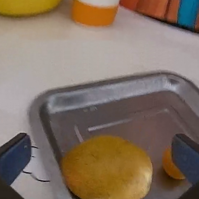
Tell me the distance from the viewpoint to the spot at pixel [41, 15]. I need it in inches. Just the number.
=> 17.3
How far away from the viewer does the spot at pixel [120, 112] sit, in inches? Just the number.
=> 11.3
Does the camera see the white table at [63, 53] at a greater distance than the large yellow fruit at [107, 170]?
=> yes
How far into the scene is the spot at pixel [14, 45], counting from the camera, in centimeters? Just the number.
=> 35.5
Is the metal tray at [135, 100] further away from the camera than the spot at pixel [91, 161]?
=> yes
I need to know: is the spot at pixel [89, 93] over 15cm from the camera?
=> yes
